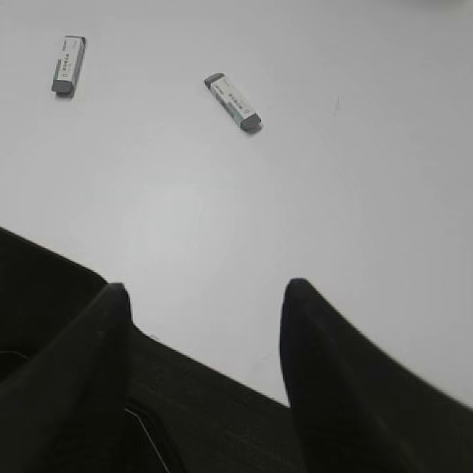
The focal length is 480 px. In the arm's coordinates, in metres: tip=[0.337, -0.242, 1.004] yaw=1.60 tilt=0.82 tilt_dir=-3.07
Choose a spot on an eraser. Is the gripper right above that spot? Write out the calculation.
Eraser: pixel (234, 102)
Spot straight below the gripper: (219, 383)
Offset right in the image: about 0.017 m
Offset up in the image: about 0.215 m
Image right, in the arm's axes = (cos(yaw), sin(yaw)) = (cos(1.60), sin(1.60)) = (-0.029, 1.000)
Image up, in the arm's axes = (-sin(yaw), cos(yaw)) = (-1.000, -0.029)
Move = offset right * image right + offset up * image up = 0.017 * (-0.029, 1.000) + 0.215 * (-1.000, -0.029) = (-0.215, 0.011) m
Goal = tip + move = (0.337, -0.242) + (-0.215, 0.011) = (0.122, -0.231) m
Distance to move = sqrt((-0.215)^2 + 0.011^2) = 0.215 m
Lined up (within 0.02 m)? 0.215 >= 0.02, so no
